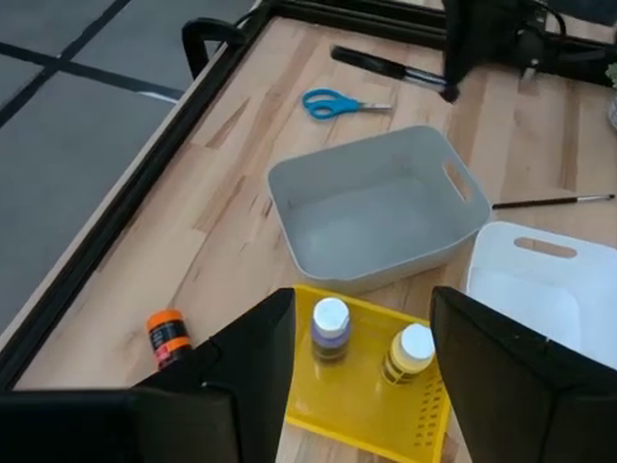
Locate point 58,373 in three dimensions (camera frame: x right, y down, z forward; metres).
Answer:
(-0.238, 0.136, 0.406)

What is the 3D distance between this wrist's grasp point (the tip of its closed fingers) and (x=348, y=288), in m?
0.294

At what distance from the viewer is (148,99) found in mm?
1921

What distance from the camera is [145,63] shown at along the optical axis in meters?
2.067

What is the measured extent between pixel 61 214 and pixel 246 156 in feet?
4.441

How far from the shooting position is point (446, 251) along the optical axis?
1.313ft

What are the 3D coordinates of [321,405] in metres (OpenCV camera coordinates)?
(0.013, 0.159, 0.376)

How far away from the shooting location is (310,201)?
1.606ft

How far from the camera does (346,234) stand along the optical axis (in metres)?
0.469

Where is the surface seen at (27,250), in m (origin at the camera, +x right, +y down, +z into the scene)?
(-0.996, 0.067, 1.524)

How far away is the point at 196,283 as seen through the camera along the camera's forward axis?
0.450 m

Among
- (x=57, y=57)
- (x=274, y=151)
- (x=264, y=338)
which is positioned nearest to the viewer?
(x=264, y=338)

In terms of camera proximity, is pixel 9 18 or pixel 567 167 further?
pixel 9 18

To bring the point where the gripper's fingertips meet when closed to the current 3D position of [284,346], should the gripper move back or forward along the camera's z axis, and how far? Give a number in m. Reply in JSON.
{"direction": "back", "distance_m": 0.022}

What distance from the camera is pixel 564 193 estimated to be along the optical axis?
48.9cm

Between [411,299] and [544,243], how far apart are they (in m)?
0.138

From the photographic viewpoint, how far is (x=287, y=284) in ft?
1.457

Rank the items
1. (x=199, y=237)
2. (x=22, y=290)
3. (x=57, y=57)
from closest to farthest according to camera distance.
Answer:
(x=199, y=237) < (x=22, y=290) < (x=57, y=57)

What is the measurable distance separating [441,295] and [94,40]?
8.423 feet

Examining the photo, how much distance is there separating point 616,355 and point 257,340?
0.387m

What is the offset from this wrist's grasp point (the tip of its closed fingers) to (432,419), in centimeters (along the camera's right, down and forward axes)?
(8.5, 13.3, 22.2)

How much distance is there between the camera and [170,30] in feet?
7.236

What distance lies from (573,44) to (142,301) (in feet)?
2.263

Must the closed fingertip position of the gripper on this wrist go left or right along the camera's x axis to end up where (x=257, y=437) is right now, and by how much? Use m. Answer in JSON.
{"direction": "left", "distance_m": 0.025}

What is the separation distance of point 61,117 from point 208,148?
5.521 ft

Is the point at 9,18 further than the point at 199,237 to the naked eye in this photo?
Yes

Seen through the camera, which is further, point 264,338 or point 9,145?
point 9,145
